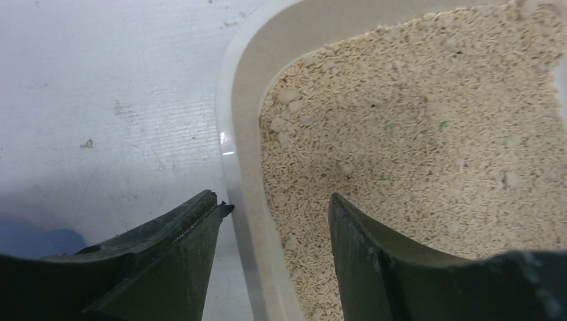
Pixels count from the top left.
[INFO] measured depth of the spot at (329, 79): 8 inches.
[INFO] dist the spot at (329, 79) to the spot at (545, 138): 7 inches.
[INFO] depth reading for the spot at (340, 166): 8 inches.
